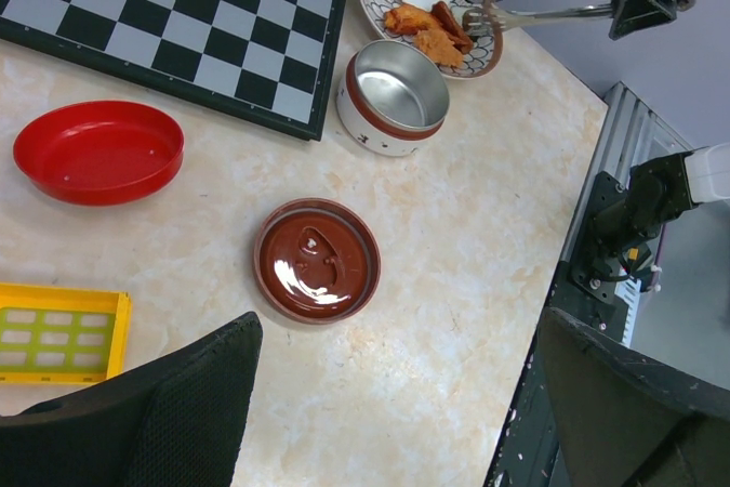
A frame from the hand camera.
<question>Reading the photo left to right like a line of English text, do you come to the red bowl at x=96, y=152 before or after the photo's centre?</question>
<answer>before</answer>
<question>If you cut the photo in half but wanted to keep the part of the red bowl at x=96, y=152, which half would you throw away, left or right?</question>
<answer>right</answer>
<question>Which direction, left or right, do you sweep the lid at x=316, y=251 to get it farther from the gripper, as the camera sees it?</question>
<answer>left</answer>
